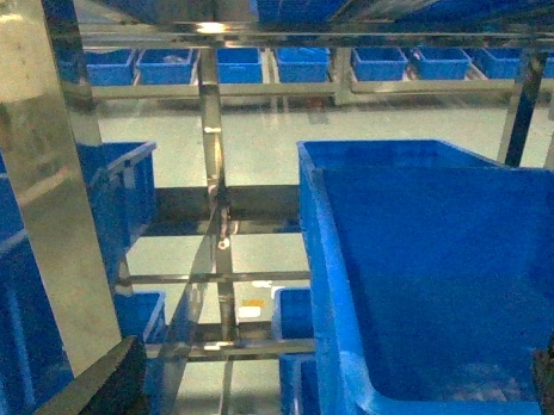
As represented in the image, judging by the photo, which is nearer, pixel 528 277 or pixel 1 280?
pixel 1 280

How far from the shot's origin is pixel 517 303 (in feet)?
1.998

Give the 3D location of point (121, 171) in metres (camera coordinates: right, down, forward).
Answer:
(-0.258, -0.059, 0.819)

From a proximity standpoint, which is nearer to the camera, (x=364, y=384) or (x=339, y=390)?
(x=364, y=384)

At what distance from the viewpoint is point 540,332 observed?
555mm

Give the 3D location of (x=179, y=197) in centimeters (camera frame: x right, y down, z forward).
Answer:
(-21.1, -2.1, 106.7)

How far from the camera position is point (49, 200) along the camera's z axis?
258 mm

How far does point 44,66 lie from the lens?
225 millimetres

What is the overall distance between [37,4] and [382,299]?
20.52 inches

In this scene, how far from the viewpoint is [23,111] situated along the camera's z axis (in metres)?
0.234

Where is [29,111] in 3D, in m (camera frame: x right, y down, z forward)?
(-0.116, -0.045, 0.234)

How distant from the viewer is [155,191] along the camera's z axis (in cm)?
106.8

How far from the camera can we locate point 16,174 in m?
0.250

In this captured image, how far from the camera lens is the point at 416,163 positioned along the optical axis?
105.6cm

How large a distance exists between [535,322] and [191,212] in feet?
2.348

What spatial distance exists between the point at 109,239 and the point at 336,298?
15.0cm

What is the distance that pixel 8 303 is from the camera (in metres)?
0.416

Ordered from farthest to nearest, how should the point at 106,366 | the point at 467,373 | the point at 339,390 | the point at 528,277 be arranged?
the point at 528,277, the point at 467,373, the point at 339,390, the point at 106,366

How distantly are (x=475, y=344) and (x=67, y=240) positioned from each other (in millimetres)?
458

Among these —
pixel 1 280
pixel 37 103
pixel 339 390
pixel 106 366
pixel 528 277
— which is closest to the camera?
pixel 106 366

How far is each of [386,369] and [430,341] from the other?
7.6cm

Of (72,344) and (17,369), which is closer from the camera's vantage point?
(72,344)

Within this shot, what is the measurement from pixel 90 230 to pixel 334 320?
0.506ft
